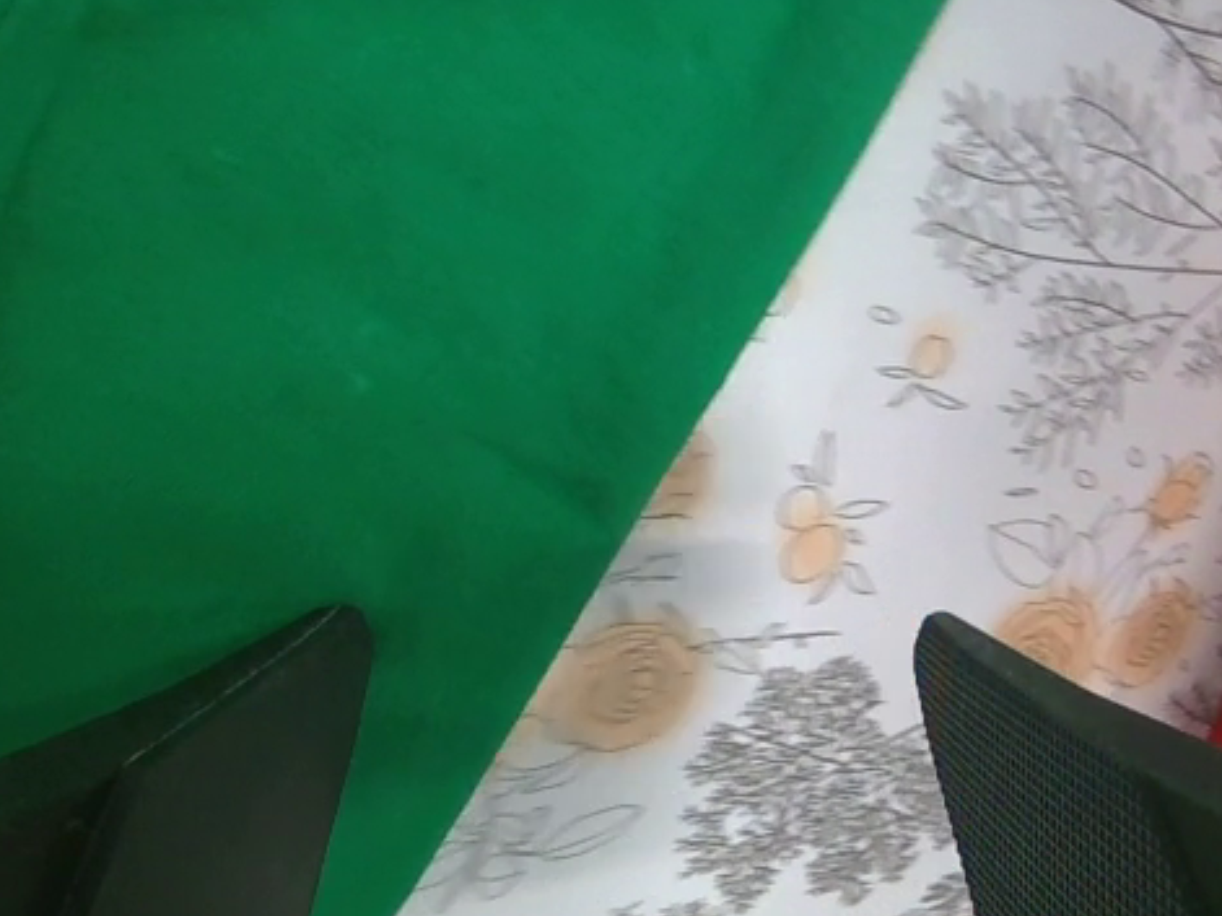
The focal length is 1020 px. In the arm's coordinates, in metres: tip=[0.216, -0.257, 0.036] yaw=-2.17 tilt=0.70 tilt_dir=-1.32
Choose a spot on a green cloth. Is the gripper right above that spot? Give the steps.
Green cloth: at (312, 242)
Going straight down, the gripper lands at: (571, 583)
Gap right in the picture ≈ -0.036 m
Gap up in the picture ≈ 0.056 m
Picture right, in the arm's axes = (cos(yaw), sin(yaw)) = (cos(-2.17), sin(-2.17)) = (-0.564, -0.826)
Picture up, in the arm's axes = (-sin(yaw), cos(yaw)) = (0.826, -0.564)
Move = gap right × picture right + gap up × picture up = -0.036 × (-0.564, -0.826) + 0.056 × (0.826, -0.564) = (0.067, -0.002) m
Target = tip + move = (0.216, -0.257) + (0.067, -0.002) = (0.283, -0.259) m
Distance to move = √(0.067² + (-0.002)²) = 0.067 m
Lined up (within 0.02 m)? 0.067 ≥ 0.02, so no
